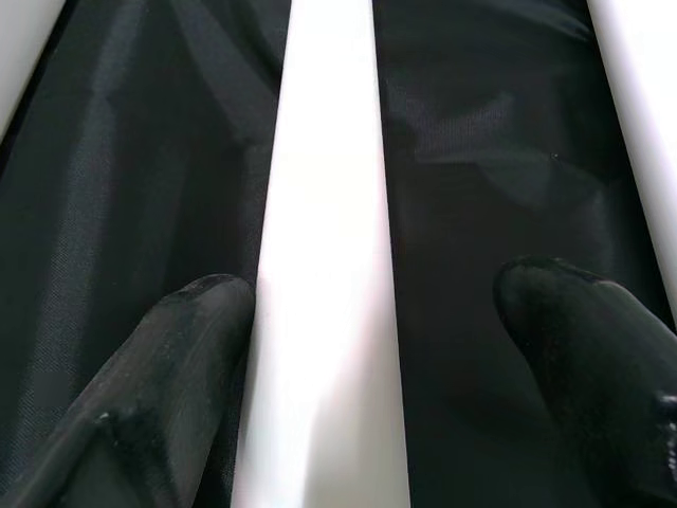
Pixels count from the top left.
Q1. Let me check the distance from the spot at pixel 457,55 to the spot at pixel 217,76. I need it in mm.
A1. 101

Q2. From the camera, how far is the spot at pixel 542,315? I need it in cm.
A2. 7.9

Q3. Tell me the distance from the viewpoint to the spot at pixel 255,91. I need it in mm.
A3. 158

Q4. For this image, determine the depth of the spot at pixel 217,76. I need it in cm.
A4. 15.9

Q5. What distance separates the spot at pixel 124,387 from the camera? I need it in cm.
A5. 5.7

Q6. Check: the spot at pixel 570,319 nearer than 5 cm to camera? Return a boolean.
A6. false

